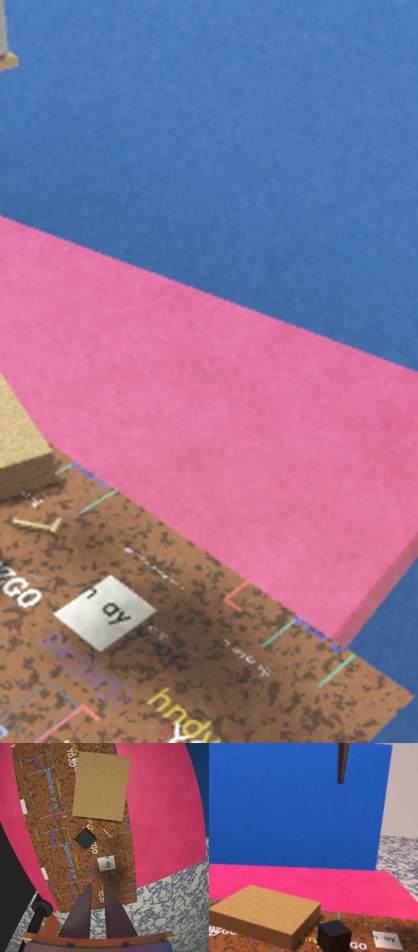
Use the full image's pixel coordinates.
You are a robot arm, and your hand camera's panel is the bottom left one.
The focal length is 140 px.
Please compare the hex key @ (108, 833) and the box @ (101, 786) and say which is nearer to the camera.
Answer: That's the box.
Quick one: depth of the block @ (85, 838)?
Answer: Around 37.5 cm.
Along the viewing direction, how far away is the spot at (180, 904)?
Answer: Around 154.7 cm.
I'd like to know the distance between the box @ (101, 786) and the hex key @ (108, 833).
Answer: I'd say 13.9 cm.
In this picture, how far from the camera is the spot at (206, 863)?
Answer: Estimated at 137.1 cm.
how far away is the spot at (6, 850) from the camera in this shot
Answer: 59.6 cm, roughly.
